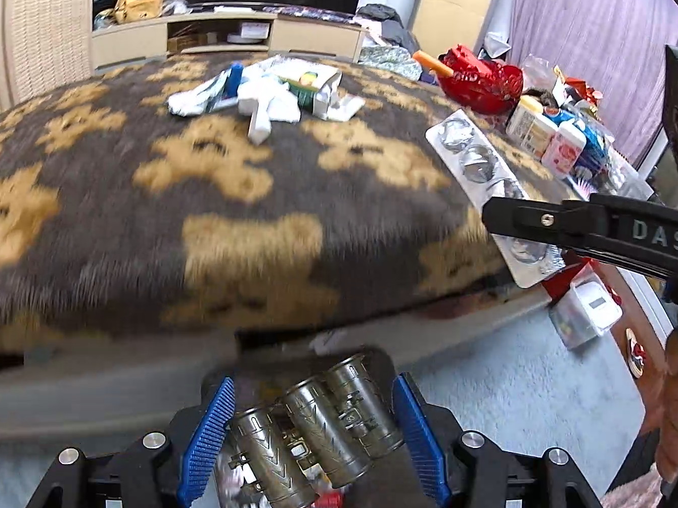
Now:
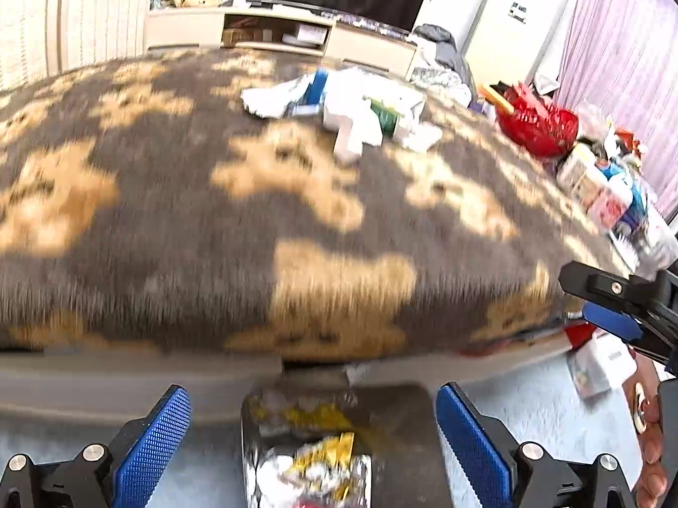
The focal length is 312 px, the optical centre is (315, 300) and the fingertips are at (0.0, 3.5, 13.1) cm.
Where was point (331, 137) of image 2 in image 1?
[247, 122]
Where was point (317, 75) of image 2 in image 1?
[233, 69]
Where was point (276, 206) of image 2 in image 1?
[189, 191]
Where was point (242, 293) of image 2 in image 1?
[158, 268]
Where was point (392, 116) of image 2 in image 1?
[310, 93]
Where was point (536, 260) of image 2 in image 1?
[467, 203]
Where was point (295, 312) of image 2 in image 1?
[208, 279]
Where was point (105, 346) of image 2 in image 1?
[62, 337]
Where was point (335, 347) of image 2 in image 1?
[267, 313]
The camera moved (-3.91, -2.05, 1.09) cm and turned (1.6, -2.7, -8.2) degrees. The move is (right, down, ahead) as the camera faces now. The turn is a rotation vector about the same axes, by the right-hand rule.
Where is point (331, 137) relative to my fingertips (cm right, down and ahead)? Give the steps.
In image 1: (247, 122)
Lens distortion: too large to triangulate
Estimated depth: about 24.0 cm
Right of the camera: about 1.3 cm
Down from the camera: about -13.9 cm
Offset = (right, down, depth) - fingertips = (1.3, -13.9, 24.0) - (0.0, 3.5, 13.1) = (1.3, -17.4, 10.9) cm
Between the fingers? no
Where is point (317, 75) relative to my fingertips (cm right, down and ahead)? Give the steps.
In image 1: (233, 69)
Lens distortion: too large to triangulate
Estimated depth: about 23.3 cm
Right of the camera: about 0.2 cm
Down from the camera: about -20.7 cm
Offset = (right, down, depth) - fingertips = (0.2, -20.7, 23.3) - (0.0, 3.5, 13.1) = (0.2, -24.2, 10.2) cm
Between the fingers? no
